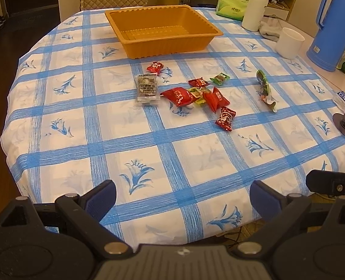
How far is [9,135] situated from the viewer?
0.36 m

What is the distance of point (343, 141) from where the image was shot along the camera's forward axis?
448 mm

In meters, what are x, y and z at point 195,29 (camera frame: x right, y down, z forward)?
(0.066, -0.336, 0.630)

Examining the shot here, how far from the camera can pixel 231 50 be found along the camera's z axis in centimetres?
62.4

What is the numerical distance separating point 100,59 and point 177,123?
0.27 m

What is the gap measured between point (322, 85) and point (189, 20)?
0.47 meters

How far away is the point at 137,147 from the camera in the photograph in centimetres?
37.9

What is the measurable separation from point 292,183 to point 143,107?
1.037ft

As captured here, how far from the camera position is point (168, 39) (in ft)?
1.62

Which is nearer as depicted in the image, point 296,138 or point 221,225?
point 221,225

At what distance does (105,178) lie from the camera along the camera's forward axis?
1.107 feet

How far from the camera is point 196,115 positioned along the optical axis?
440 millimetres

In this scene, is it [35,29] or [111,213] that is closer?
[111,213]

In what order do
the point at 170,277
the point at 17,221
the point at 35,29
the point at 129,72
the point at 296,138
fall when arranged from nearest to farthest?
the point at 170,277 < the point at 17,221 < the point at 296,138 < the point at 129,72 < the point at 35,29

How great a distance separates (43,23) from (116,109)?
2.63 meters

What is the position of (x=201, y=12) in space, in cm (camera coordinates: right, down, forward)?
(10.7, -49.7, 79.0)

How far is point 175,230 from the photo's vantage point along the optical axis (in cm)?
30.7

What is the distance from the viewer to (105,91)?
45.2 centimetres

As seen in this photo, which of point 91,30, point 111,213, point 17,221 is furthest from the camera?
point 91,30

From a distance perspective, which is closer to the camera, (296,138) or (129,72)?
(296,138)

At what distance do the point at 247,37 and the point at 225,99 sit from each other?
386 millimetres

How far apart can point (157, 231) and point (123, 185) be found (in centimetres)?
8.7

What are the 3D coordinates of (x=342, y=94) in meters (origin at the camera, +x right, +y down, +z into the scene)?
(0.505, -0.127, 0.528)
